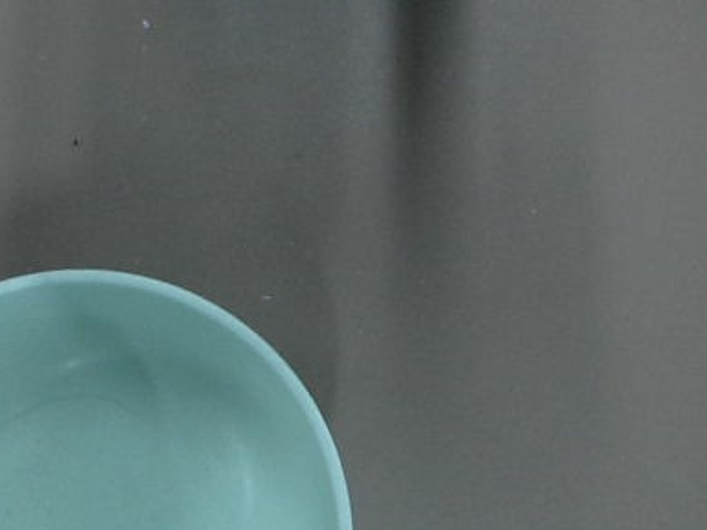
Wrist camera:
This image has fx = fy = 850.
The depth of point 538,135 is 10.9 in.
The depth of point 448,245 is 10.8 in.
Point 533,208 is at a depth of 10.9 in.
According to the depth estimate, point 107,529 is 10.3 in from the camera.
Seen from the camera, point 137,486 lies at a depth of 10.4 in.
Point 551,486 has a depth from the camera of 10.8 in.
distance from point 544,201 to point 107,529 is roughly 6.7 in
